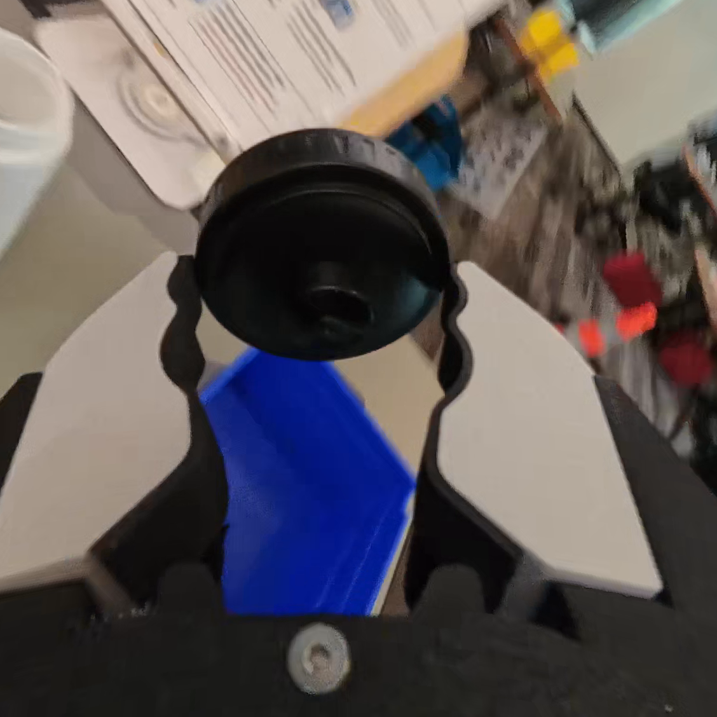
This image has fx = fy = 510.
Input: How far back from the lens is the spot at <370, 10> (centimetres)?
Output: 39.3 centimetres
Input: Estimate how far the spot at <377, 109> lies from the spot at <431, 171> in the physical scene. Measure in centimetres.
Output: 173.0 centimetres
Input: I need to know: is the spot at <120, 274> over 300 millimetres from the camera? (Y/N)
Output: Y
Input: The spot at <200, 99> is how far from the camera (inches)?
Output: 15.8 inches
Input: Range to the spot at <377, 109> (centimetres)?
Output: 42.4 centimetres
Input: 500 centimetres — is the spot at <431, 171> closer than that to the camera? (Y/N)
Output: Y
